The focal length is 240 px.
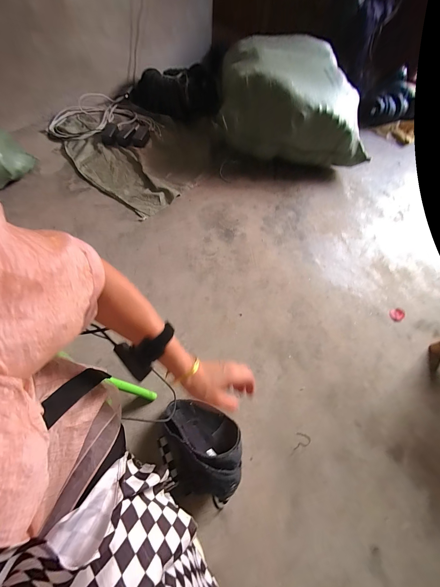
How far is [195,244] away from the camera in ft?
3.434

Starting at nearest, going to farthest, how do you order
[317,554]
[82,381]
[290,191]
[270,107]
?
1. [82,381]
2. [317,554]
3. [270,107]
4. [290,191]

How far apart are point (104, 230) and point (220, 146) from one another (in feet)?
2.417

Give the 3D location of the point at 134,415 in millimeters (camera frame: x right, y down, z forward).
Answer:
(-257, 367, 731)

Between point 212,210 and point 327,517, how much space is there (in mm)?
1147

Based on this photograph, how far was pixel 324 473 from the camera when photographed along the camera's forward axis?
697 millimetres

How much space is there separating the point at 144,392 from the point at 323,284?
77.1 cm

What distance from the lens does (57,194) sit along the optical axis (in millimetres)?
1186

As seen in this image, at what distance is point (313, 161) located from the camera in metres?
1.259

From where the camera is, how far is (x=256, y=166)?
4.305 feet

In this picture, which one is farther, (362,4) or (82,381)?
(362,4)

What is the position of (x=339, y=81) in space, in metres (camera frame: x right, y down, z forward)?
(0.550, -0.971, 1.116)

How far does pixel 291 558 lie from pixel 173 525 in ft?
1.574

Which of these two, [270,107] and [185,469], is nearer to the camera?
[185,469]

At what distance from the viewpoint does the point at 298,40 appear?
4.009 ft

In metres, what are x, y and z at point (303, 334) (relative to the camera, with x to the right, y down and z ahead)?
(0.303, 0.149, 0.882)

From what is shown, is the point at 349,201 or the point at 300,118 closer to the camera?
the point at 300,118

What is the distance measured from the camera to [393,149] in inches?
58.49

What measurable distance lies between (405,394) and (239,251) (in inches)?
30.27

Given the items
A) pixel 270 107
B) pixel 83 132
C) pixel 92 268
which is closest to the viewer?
pixel 92 268

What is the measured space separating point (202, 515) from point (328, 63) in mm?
1811

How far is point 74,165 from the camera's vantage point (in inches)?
50.61

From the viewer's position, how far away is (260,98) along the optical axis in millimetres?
1065
